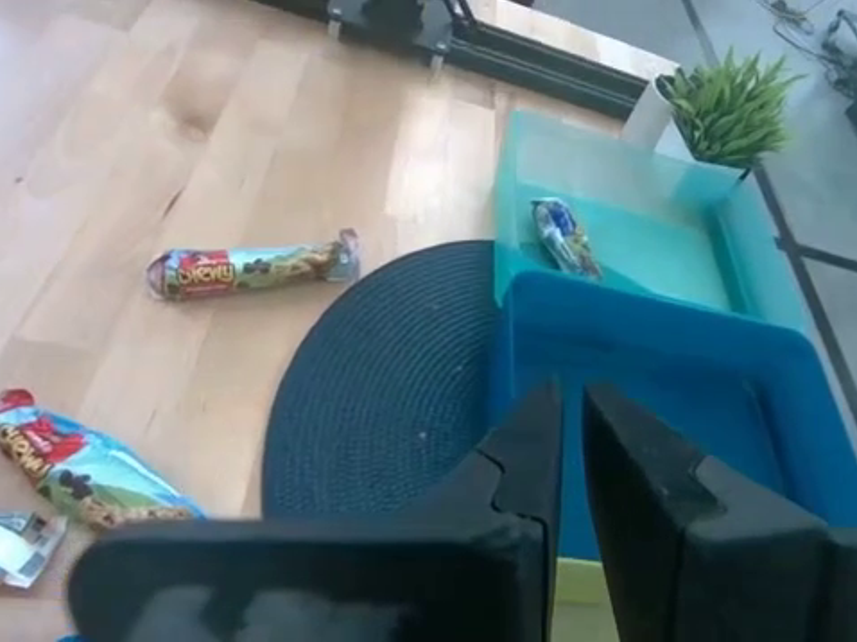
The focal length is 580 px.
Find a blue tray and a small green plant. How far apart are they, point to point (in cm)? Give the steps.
Blue tray: pixel (721, 370), depth ≈ 49.9 cm
Small green plant: pixel (725, 97), depth ≈ 54.3 cm
Gap in the image plane ≈ 25.4 cm
Depth gap = 54.3 - 49.9 = 4.4 cm
Total distance = √(gap in the image plane² + depth gap²) = √(25.4² + 4.4²) = 25.8 cm
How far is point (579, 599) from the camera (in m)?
0.330
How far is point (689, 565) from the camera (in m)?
0.059
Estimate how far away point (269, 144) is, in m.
0.484
